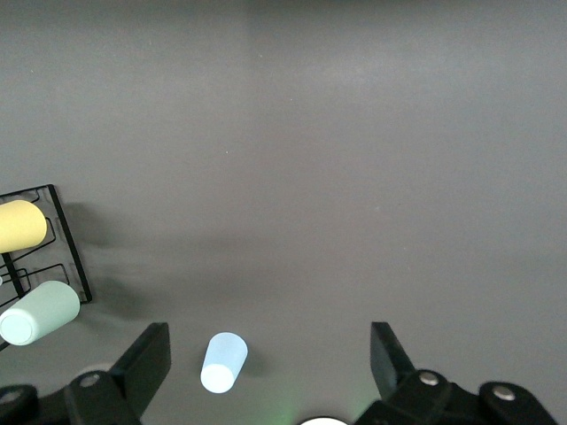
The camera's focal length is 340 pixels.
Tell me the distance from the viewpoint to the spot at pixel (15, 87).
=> 0.560 metres.
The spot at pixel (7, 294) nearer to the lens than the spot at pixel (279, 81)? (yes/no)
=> No.
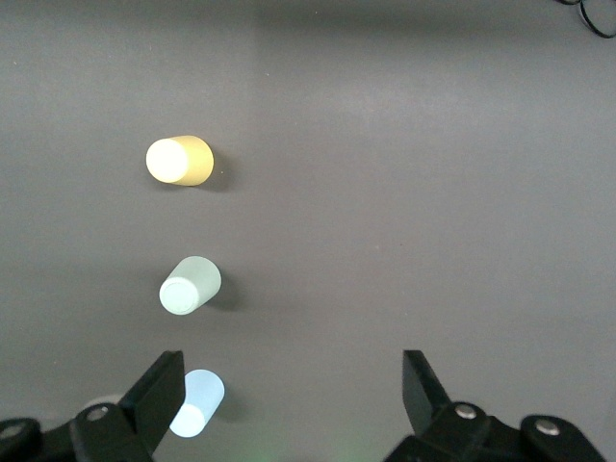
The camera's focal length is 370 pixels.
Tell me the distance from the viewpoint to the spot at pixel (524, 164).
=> 0.561 metres.
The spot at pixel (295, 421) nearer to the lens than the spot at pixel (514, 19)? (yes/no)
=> No.
